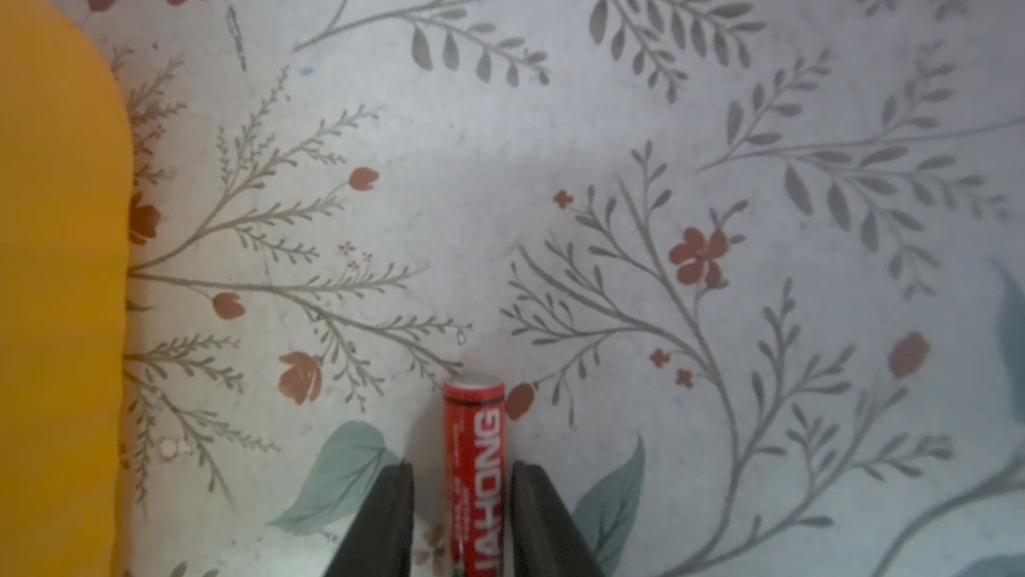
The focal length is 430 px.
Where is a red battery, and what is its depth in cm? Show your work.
Location: (473, 424)
Edge pixels: (450, 510), (504, 510)
Size in pixels = 504 - 450 = 54 px
Real size ~ 1.1 cm
Distance = focal length * real size / size in pixels = 430 * 1.1 / 54 = 8.8 cm
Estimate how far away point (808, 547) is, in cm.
9.4
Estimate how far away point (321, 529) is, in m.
0.10
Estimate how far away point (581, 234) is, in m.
0.10
